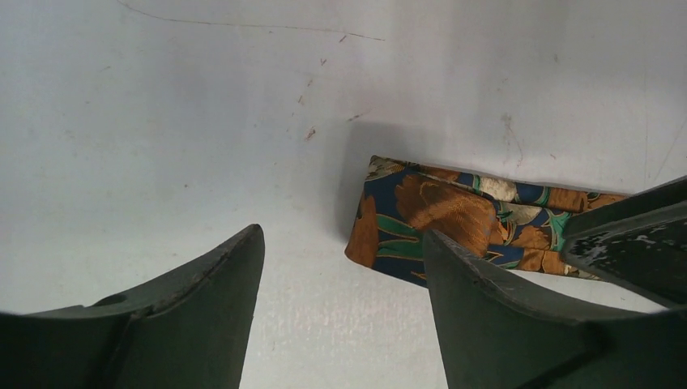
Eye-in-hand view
To line up with the fabric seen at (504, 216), the gripper must shift right.
The fabric has a depth from the camera of ten inches.
